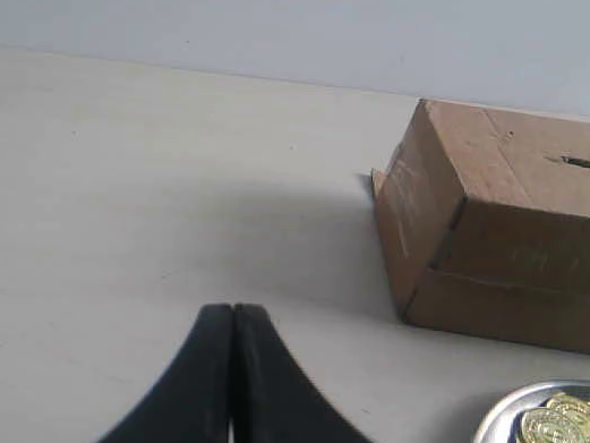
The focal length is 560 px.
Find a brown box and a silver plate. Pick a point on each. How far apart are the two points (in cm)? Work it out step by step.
Brown box: at (487, 194), depth ≈ 31.4 cm
Silver plate: at (492, 442), depth ≈ 29.3 cm
Gap in the image plane ≈ 12.9 cm
Depth gap = 31.4 - 29.3 = 2.1 cm
Total distance = √(gap in the image plane² + depth gap²) = √(12.9² + 2.1²) = 13.1 cm
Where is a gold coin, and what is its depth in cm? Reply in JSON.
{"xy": [553, 437], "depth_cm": 29.8}
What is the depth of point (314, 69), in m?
0.670
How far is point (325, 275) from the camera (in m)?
0.399
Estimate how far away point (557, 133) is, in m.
0.394
